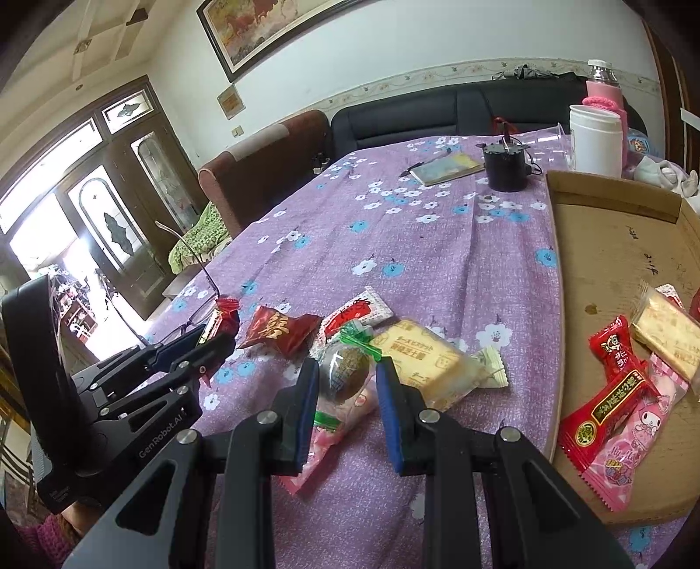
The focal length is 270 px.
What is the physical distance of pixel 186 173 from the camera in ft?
8.774

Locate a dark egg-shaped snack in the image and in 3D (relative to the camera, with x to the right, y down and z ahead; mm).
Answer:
(346, 370), at (-1, 33, 115)

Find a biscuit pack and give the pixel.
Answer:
[665,328]

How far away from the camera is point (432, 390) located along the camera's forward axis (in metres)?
0.129

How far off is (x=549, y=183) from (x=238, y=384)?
1.226 feet

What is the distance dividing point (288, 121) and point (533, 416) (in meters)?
1.847

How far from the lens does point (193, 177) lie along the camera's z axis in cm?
276.7

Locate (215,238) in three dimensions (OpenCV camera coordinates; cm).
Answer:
(-95.4, -40.1, 174.4)

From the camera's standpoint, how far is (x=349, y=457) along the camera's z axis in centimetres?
14.2

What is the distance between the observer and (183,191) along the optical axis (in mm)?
2705

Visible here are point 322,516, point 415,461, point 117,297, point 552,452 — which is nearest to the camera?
point 415,461

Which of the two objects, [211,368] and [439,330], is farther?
[439,330]

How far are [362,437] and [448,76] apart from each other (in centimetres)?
172.3

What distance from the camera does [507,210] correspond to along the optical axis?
25.3 cm

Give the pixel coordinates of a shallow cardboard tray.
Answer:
(613,245)

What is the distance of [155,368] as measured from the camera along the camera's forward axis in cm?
15.2

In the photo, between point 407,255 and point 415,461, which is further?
point 407,255

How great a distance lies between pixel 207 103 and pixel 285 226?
273.6 centimetres

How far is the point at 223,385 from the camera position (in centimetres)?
22.1

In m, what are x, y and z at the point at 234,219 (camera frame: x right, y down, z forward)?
(-0.599, -0.399, 1.297)
